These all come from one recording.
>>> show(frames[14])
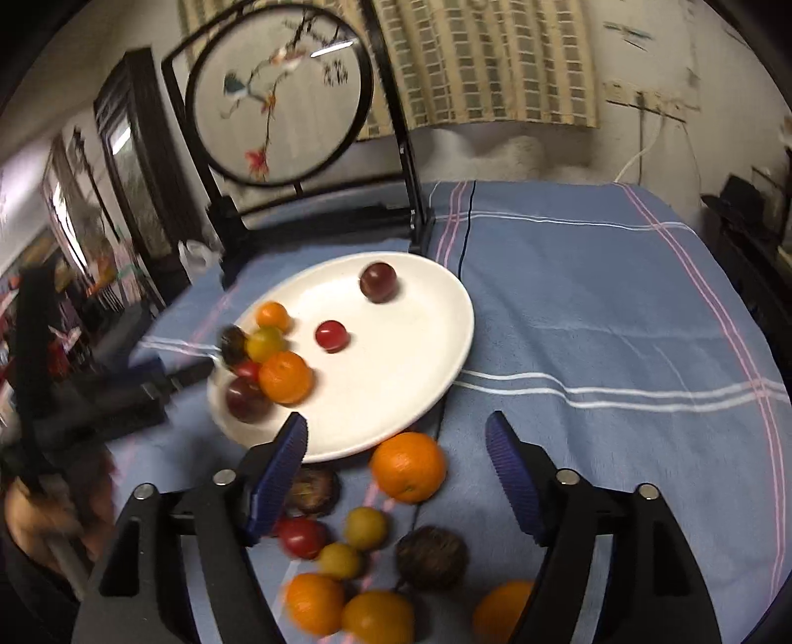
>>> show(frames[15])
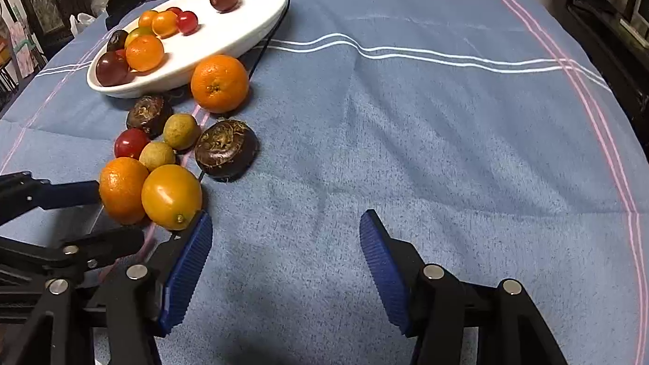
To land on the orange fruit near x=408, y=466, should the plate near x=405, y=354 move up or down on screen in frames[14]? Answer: down
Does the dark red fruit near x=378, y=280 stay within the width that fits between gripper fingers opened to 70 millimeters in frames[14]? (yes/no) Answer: yes
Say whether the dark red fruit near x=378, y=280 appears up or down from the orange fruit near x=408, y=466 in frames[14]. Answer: up
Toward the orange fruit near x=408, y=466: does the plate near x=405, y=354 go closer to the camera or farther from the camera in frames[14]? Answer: closer
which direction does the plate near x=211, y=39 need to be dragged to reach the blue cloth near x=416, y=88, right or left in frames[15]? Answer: right
